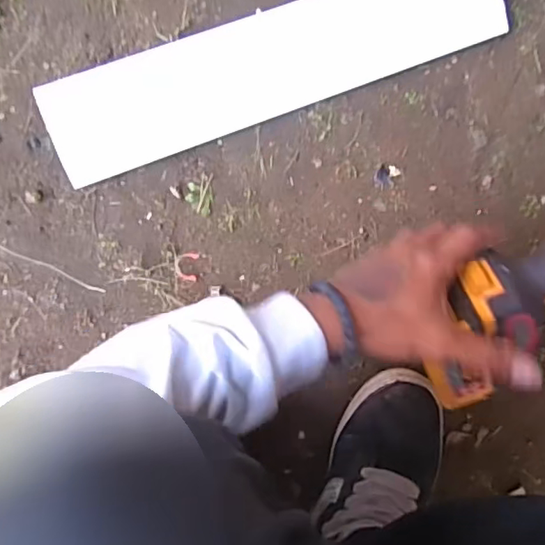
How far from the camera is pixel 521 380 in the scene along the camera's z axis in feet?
1.128

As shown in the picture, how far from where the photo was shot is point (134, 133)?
524 mm

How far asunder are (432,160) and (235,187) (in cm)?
21.1

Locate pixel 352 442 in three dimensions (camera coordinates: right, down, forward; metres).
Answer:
(0.079, 0.162, 0.548)

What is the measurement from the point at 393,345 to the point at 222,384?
0.113 meters

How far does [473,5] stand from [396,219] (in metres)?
0.239

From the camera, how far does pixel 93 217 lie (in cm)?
53.3

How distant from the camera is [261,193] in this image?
1.809 feet

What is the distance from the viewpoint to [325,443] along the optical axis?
57.4 centimetres

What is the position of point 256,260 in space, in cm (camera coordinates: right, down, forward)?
(-1.6, -1.5, 55.7)

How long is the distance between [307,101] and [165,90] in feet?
0.467

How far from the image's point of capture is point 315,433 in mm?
579

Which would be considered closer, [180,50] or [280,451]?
[180,50]

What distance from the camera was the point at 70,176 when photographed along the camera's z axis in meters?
0.514

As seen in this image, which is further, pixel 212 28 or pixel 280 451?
pixel 280 451

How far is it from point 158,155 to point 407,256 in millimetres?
279

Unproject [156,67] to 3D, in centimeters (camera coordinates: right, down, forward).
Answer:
(-11.4, -20.3, 52.0)

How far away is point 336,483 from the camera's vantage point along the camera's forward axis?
1.771ft

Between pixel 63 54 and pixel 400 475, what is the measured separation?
0.519 meters

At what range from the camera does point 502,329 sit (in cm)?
39.4

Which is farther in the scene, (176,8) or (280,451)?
(280,451)
